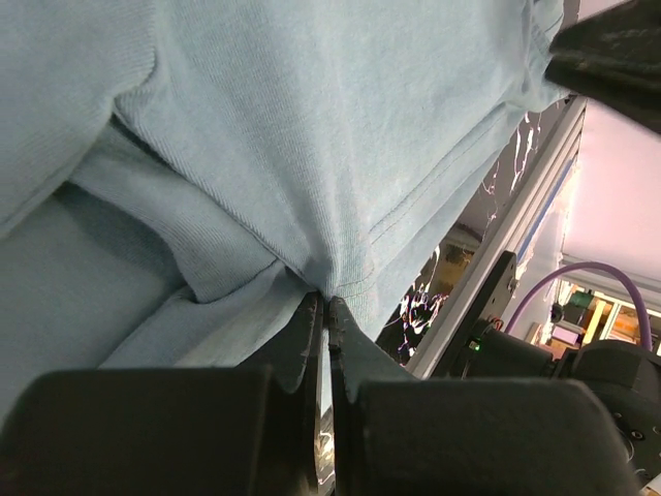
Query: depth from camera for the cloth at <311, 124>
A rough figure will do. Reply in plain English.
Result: The depth of the cloth at <311, 124> is 5 in.
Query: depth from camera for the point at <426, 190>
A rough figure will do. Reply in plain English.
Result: The depth of the point at <426, 190> is 8 in.
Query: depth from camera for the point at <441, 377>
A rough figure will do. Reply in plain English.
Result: The depth of the point at <441, 377> is 13 in.
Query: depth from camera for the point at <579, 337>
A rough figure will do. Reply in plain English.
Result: The depth of the point at <579, 337> is 112 in.
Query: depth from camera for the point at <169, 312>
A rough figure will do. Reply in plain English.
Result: The depth of the point at <169, 312> is 4 in.
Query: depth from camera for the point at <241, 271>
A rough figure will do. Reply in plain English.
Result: The depth of the point at <241, 271> is 5 in.
